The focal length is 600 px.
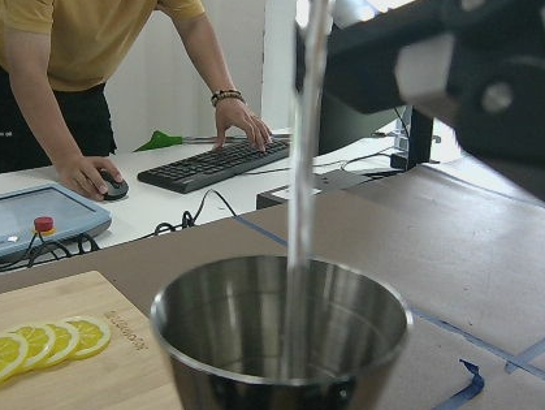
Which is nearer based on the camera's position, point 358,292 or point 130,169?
point 358,292

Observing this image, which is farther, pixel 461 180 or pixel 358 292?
pixel 461 180

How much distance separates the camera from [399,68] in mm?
118

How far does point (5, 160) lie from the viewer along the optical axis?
160.8cm

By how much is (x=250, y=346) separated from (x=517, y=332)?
1.569ft

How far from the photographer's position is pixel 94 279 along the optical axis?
58.7cm

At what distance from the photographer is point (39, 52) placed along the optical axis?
1.285 metres

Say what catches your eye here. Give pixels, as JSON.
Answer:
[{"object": "thin clear stream", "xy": [303, 137]}]

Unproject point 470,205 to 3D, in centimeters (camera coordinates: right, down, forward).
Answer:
(28.5, 0.0, 90.4)

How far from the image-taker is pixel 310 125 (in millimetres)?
137

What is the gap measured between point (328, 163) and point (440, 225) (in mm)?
619

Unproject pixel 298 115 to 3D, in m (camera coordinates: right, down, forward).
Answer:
(0.006, -0.020, 0.138)

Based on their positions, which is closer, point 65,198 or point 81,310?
point 81,310

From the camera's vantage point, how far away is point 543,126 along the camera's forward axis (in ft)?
0.267

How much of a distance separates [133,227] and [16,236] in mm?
197

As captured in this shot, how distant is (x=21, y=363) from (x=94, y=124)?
137.9cm

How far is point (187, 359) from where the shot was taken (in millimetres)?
117

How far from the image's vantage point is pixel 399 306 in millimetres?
143
